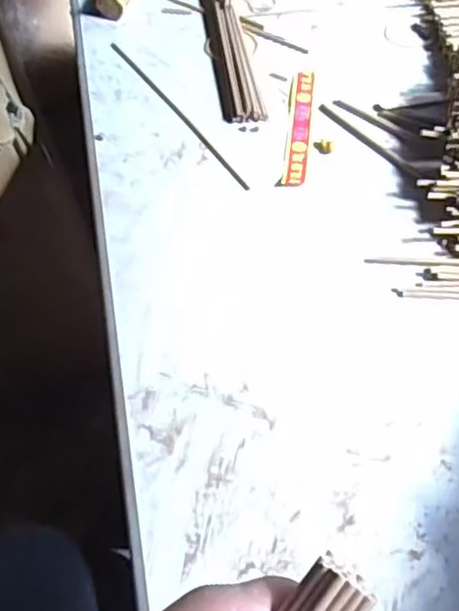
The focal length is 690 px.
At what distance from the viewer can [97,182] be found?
511 mm

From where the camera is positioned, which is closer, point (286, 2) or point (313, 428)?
point (313, 428)

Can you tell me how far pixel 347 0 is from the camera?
601mm

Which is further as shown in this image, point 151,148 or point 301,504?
point 151,148

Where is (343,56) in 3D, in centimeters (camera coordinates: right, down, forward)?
(9.4, -20.5, 56.5)

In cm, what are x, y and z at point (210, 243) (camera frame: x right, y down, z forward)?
(-1.3, -4.3, 47.8)

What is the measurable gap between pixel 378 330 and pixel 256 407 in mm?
93

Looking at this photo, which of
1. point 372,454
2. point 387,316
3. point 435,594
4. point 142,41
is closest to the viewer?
point 435,594

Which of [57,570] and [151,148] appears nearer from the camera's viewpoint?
[57,570]

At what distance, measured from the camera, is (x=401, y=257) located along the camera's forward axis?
46.3 cm

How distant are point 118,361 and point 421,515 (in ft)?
0.667

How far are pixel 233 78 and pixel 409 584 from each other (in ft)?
1.279

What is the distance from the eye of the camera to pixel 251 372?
42.6 cm

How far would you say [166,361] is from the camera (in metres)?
0.433

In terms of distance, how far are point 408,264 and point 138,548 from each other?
0.247m

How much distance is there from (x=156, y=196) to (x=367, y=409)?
0.217 metres

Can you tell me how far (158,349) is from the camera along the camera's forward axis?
43.7 centimetres

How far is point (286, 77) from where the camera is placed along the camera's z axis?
1.814 ft

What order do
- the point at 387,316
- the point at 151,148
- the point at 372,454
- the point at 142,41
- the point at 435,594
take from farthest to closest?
1. the point at 142,41
2. the point at 151,148
3. the point at 387,316
4. the point at 372,454
5. the point at 435,594

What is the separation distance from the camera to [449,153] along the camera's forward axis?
46.7 cm

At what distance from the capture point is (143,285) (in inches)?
18.19

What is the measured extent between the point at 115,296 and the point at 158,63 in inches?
8.87

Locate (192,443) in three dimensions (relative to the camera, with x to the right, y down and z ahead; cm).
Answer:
(-2.1, 8.1, 40.6)
